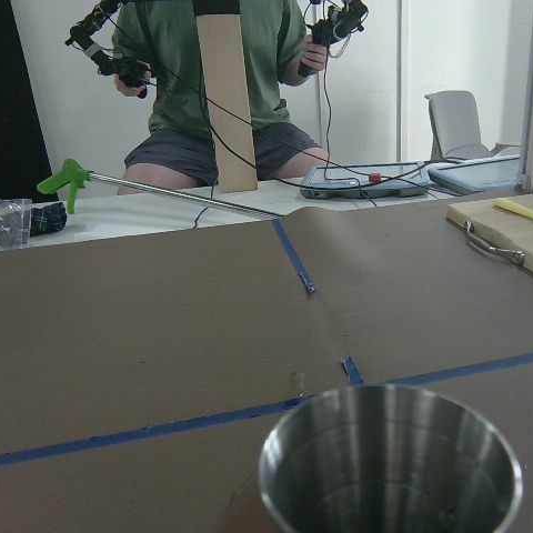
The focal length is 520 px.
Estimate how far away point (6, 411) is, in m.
0.337
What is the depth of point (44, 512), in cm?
25.9
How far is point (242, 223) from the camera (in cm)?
68.2
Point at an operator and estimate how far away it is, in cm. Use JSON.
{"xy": [173, 94], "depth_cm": 150.8}
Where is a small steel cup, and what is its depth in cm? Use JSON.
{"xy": [390, 468], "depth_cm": 24.9}
